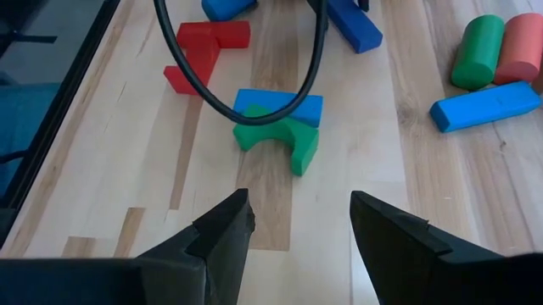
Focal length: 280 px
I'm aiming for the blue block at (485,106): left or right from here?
right
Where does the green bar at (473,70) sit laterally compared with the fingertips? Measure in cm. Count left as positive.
-15.1
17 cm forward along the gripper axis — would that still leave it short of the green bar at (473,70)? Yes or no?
no
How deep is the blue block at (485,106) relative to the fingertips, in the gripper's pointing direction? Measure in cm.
12.1
